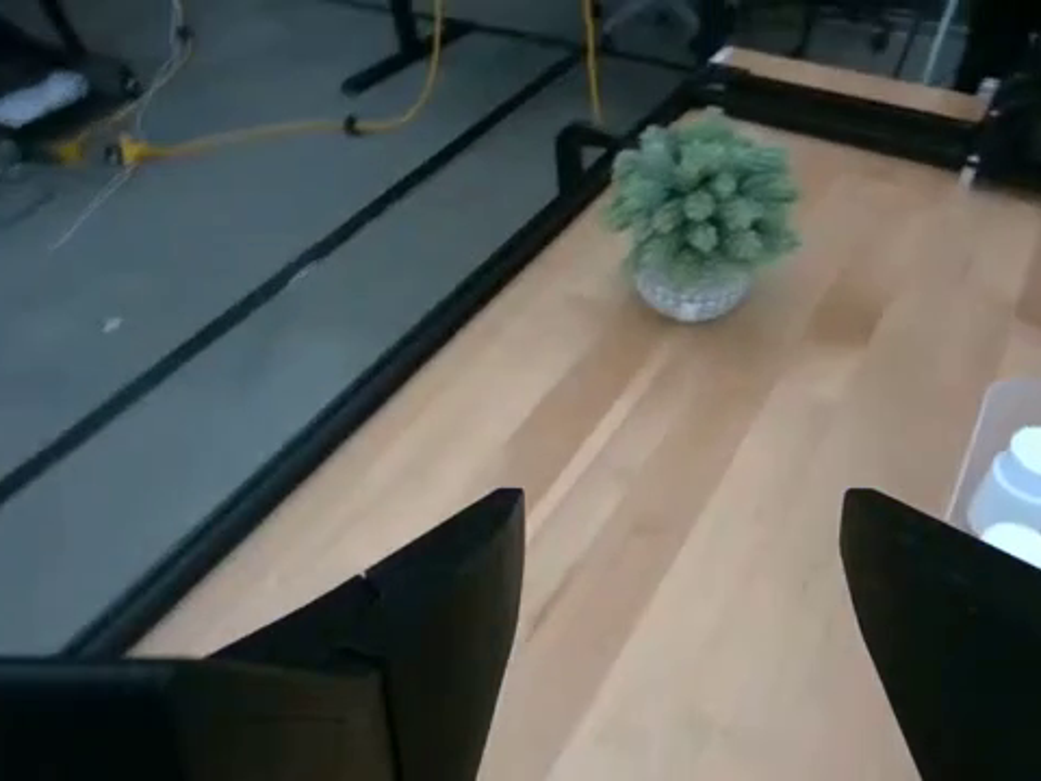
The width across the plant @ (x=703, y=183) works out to 0.135 metres.
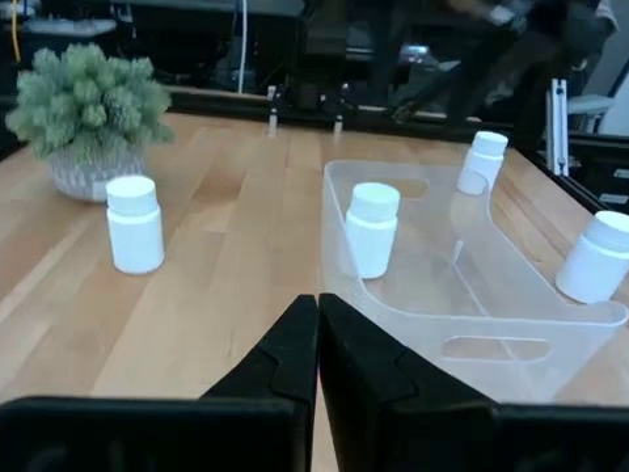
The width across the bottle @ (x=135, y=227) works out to 0.039 metres.
